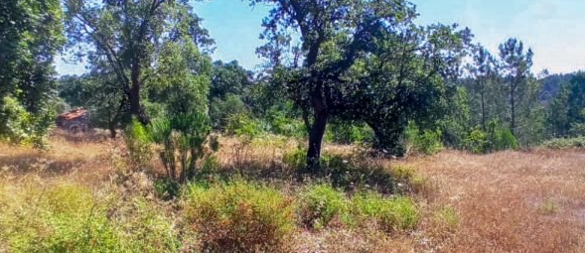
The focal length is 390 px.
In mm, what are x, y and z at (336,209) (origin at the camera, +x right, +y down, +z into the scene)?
(680, 1298, 6072)

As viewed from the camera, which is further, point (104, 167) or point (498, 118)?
point (498, 118)

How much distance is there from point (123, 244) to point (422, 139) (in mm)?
14572

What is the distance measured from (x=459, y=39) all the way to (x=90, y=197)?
28.8ft

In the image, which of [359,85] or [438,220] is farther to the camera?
[359,85]

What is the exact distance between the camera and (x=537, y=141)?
112ft

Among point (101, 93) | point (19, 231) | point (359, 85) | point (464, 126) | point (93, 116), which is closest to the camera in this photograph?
point (19, 231)

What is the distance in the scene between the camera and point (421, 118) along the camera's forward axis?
9.96 m

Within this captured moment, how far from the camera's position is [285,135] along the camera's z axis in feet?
59.4

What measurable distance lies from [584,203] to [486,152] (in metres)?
15.4

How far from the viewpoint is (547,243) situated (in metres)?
4.65

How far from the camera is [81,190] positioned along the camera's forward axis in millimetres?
5637

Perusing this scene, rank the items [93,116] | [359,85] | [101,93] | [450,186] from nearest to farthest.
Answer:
1. [450,186]
2. [359,85]
3. [101,93]
4. [93,116]

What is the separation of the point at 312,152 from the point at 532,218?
5546mm

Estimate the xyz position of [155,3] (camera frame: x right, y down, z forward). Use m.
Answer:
(-4.57, -4.11, 13.03)

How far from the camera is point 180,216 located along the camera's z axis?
5.45 metres

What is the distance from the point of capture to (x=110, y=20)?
13.3m

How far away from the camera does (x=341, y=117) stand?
10424mm

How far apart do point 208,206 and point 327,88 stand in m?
5.83

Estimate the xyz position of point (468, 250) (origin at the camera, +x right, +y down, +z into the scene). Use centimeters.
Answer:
(197, 139, 438)

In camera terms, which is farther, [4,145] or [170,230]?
[4,145]

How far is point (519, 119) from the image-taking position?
117ft

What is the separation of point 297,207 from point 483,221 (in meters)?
2.68
